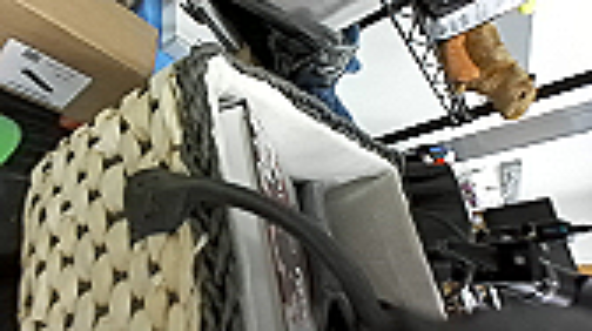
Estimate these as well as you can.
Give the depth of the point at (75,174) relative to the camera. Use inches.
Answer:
8.3
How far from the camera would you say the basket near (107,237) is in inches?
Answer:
7.4
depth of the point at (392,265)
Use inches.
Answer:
16.4
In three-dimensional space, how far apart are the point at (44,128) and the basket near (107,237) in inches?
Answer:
6.6
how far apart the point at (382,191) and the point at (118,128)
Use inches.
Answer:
13.7
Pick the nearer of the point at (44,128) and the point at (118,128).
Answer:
point at (118,128)
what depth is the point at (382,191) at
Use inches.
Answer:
17.6
